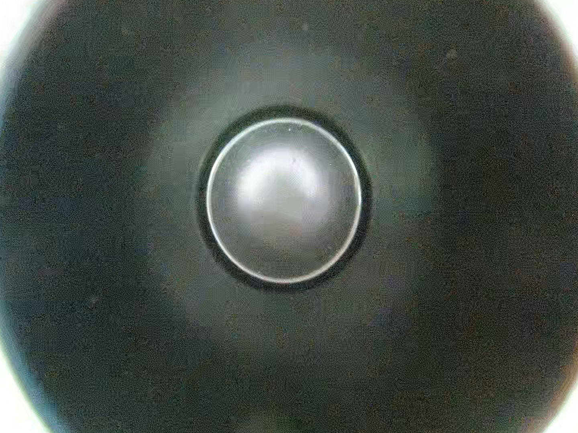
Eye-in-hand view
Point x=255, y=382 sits 0.113 m from the camera.
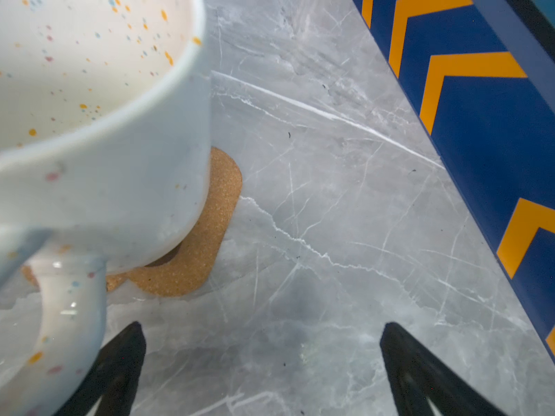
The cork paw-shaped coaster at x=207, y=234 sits 0.139 m from the camera.
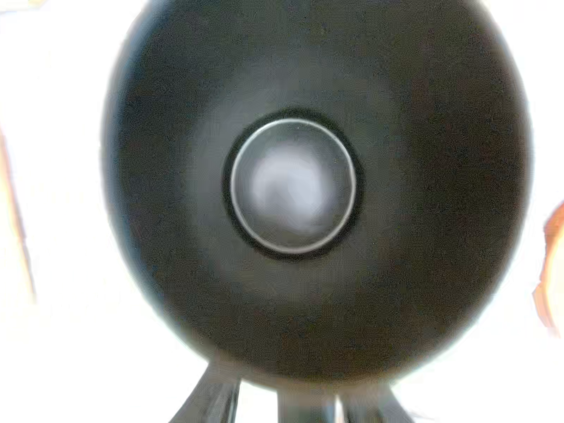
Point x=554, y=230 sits 0.138 m from the camera.
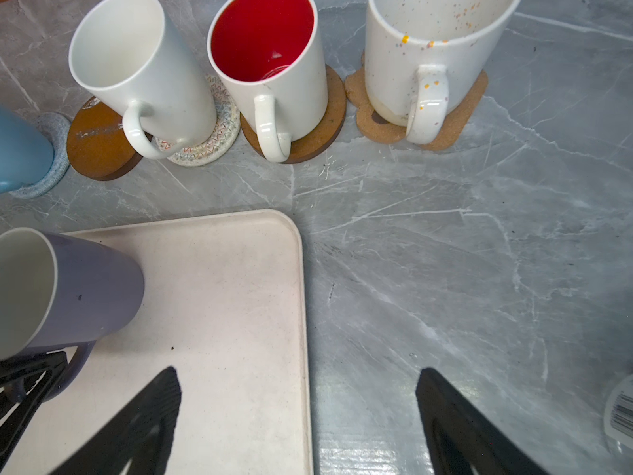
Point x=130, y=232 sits 0.270 m from the camera.
